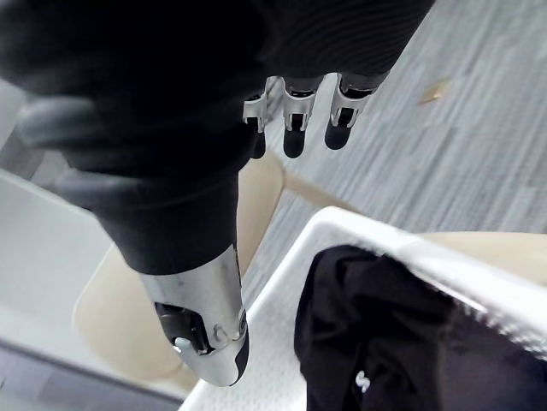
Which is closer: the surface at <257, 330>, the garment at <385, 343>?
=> garment at <385, 343>
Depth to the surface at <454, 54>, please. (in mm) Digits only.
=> 1018
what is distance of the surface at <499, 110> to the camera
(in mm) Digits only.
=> 747
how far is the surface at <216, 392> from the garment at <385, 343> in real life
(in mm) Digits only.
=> 198
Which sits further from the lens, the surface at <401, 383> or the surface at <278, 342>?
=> surface at <278, 342>
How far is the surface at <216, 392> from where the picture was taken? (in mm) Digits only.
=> 290
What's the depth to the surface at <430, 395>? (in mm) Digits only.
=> 177
